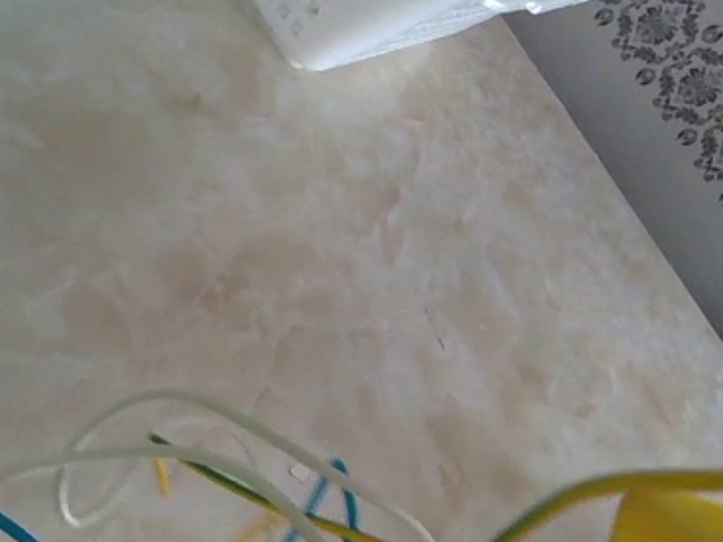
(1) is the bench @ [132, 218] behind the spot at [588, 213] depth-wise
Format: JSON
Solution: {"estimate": false}
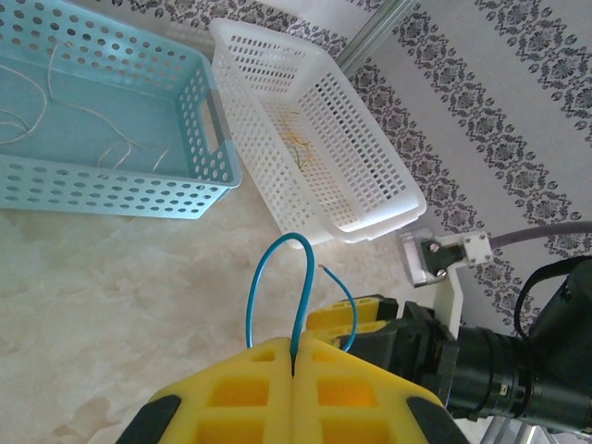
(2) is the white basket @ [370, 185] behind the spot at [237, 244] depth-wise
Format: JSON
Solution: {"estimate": true}
